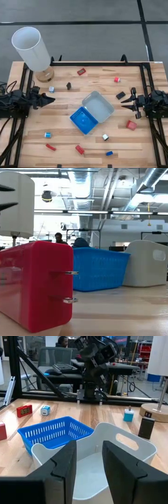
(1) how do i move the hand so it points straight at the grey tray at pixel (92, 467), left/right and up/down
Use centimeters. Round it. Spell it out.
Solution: Right two centimetres, down sixteen centimetres.
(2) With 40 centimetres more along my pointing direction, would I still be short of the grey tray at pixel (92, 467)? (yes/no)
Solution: No.
